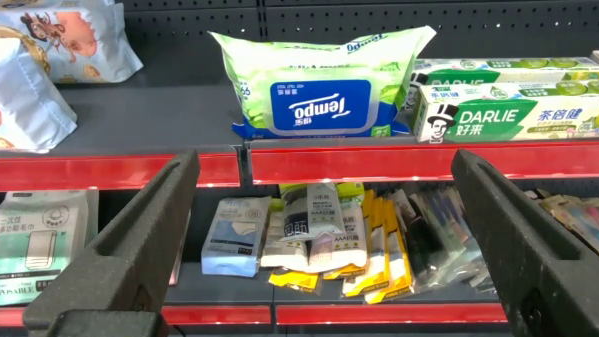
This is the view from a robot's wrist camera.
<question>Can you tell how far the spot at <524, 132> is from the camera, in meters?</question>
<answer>0.352 meters.</answer>
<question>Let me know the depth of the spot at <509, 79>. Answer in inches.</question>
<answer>14.6 inches.</answer>
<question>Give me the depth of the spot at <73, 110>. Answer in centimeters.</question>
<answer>44.1 centimeters.</answer>
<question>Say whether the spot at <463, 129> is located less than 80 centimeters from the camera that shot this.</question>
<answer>Yes.</answer>
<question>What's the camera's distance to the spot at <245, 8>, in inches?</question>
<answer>22.0 inches.</answer>
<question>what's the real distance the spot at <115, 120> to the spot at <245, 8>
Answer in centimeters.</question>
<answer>28.6 centimeters.</answer>
